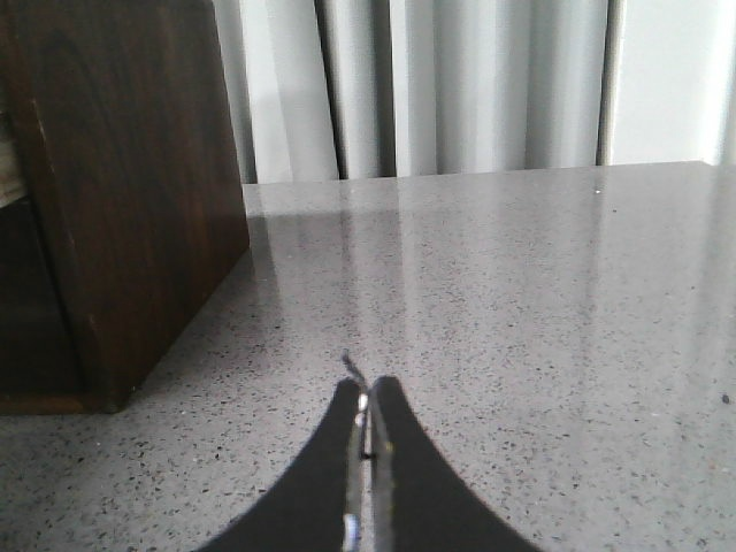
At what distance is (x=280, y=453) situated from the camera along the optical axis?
252mm

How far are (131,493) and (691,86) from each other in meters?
0.705

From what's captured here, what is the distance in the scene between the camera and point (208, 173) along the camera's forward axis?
0.413m

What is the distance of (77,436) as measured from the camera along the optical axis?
27.2 cm

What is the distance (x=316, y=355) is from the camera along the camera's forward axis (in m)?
0.328

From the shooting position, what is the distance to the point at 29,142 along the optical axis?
0.767 feet

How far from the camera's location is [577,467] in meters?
0.231

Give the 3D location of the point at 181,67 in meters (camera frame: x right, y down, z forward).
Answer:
(-0.124, -0.127, 0.367)

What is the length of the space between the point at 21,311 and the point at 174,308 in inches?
3.83

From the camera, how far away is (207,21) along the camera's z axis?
1.374 feet

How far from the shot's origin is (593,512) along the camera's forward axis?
8.28 inches

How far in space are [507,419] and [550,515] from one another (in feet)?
0.185

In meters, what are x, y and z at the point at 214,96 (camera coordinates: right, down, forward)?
(-0.119, -0.127, 0.427)

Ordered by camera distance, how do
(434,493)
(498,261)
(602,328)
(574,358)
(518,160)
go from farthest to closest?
(518,160)
(498,261)
(602,328)
(574,358)
(434,493)

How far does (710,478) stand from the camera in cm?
22.1

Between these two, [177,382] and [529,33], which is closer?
[177,382]

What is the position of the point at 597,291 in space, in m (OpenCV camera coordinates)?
(0.151, 0.019, 0.380)

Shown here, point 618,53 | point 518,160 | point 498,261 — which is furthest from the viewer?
point 518,160

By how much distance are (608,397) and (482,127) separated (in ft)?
1.637

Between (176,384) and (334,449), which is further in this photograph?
(176,384)

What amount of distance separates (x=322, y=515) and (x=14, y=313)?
252 millimetres

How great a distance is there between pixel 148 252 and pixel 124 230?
28mm
